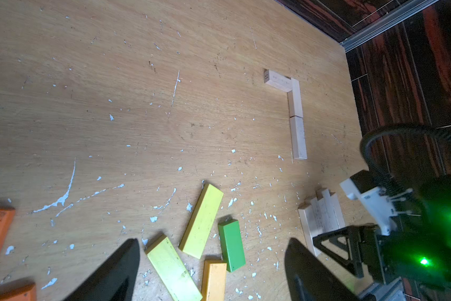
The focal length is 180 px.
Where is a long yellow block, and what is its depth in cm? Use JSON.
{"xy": [194, 240], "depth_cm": 23.6}
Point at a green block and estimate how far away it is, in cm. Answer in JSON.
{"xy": [233, 251], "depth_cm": 26.1}
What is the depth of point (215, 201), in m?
0.263
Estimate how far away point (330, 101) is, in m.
0.538
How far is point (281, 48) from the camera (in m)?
0.453
